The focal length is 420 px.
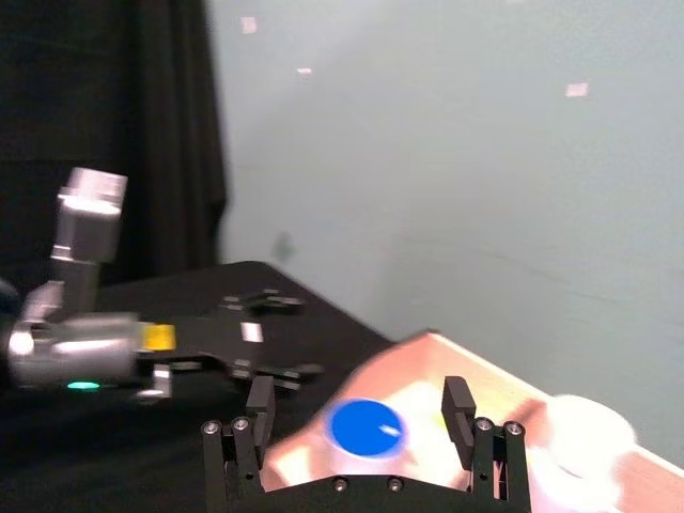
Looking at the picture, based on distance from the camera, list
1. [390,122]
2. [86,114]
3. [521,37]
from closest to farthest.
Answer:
[521,37] → [390,122] → [86,114]

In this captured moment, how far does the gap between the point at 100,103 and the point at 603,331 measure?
901 mm

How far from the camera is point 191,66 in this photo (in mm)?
876

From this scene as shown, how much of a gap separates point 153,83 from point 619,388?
36.53 inches

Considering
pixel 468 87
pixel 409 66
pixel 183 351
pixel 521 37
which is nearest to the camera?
pixel 183 351

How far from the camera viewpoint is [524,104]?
43.2 centimetres

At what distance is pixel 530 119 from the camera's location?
43.1 centimetres

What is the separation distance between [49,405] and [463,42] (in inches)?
23.90

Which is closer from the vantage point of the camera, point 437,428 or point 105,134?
point 437,428

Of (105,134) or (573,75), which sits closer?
(573,75)

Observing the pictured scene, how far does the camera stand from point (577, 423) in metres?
0.219

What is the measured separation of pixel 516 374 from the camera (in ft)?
1.614

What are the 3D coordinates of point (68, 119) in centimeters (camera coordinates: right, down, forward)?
(-49.9, -25.5, 77.0)

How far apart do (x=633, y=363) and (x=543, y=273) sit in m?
0.117

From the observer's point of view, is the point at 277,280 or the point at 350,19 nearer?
the point at 350,19

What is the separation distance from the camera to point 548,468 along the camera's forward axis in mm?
226

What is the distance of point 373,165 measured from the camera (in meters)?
0.613

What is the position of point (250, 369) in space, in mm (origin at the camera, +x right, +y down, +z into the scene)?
(-72, 92, 342)

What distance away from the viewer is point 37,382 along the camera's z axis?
0.298m

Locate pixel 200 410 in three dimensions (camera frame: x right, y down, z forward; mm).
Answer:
(-153, 170, 462)

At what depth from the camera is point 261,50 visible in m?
0.779

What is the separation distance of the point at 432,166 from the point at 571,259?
0.199 meters

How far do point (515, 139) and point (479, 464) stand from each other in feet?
1.312
